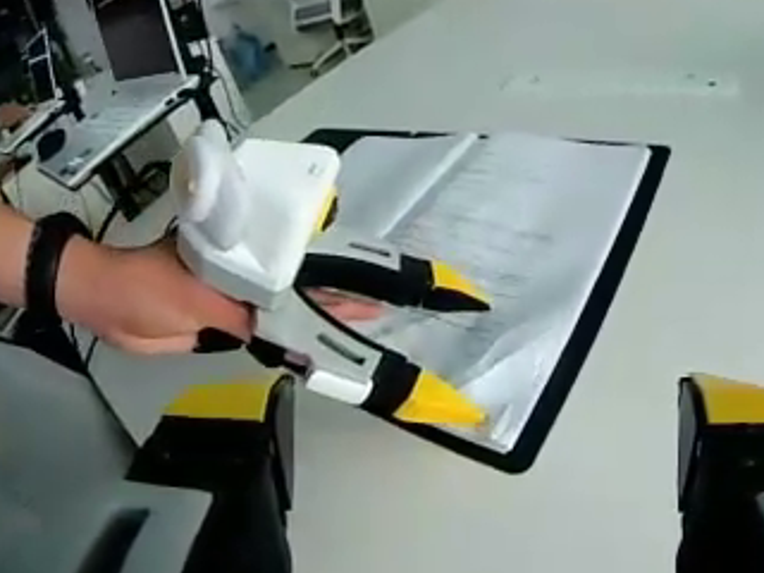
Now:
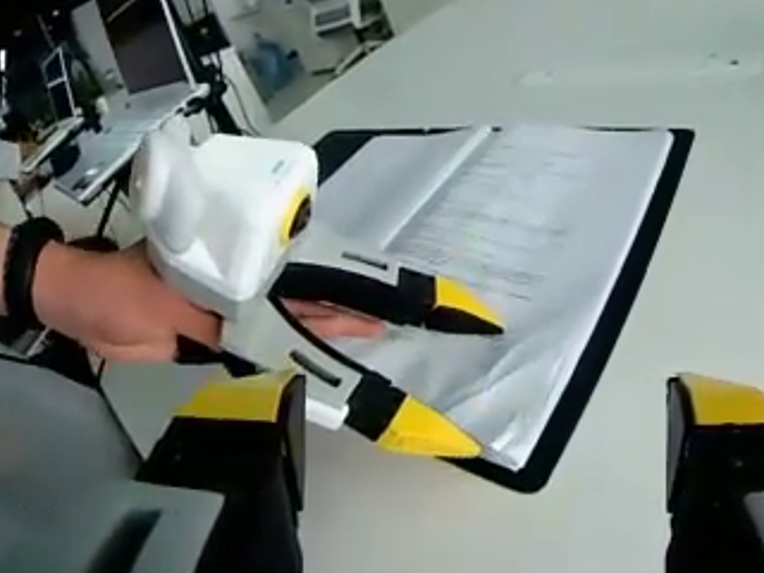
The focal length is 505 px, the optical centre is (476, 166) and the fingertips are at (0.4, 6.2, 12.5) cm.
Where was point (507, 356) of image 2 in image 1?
[496, 344]
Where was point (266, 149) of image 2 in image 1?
[298, 152]
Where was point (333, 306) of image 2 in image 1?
[338, 293]
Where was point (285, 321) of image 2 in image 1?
[310, 308]
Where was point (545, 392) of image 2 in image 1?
[531, 382]
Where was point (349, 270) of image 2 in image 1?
[357, 258]
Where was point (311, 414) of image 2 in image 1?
[333, 393]
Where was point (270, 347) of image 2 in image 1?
[300, 332]
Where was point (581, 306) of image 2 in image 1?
[563, 306]
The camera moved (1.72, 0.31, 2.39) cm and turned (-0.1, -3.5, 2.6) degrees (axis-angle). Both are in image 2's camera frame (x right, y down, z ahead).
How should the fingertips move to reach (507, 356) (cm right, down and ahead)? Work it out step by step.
Same point in image 1: (496, 344)
Lens distortion: small
Without the rotation = (496, 344) rotated by (0.1, 3.5, -2.6) degrees = (535, 342)
Parallax in x = 535 - 507 = 28 px
Pixels from centre = 535 - 476 = 59 px
Depth = (focal length · move right - pixels from centre · move ahead) / parallax = (505 · 1.72 - 59 · 2.39) / 28 = (868.6 - 141.01) / 28 = 727.59 / 28 = 26.0 cm
Right of the camera ≈ 1.7 cm
Down from the camera ≈ 10.3 cm
Offset = (right, down, depth) - fingertips = (1.7, 10.3, 26.0) - (0.4, 6.2, 12.5) = (1.3, 4.1, 13.5) cm
Between the fingers? no
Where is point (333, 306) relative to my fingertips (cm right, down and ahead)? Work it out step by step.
Same point in image 1: (338, 293)
Lens distortion: small
Without the rotation = (338, 293) rotated by (0.1, 3.5, -2.6) degrees = (376, 296)
Parallax in x = 376 - 333 = 43 px
Pixels from centre = 376 - 476 = -100 px
Depth = (focal length · move right - pixels from centre · move ahead) / parallax = (505 · 1.72 - (-100) · 2.39) / 43 = (868.6 - (-239)) / 43 = 1107.6 / 43 = 25.8 cm
Right of the camera ≈ -7.7 cm
Down from the camera ≈ 7.6 cm
Offset = (right, down, depth) - fingertips = (-7.7, 7.6, 25.8) - (0.4, 6.2, 12.5) = (-8.1, 1.4, 13.3) cm
Between the fingers? no
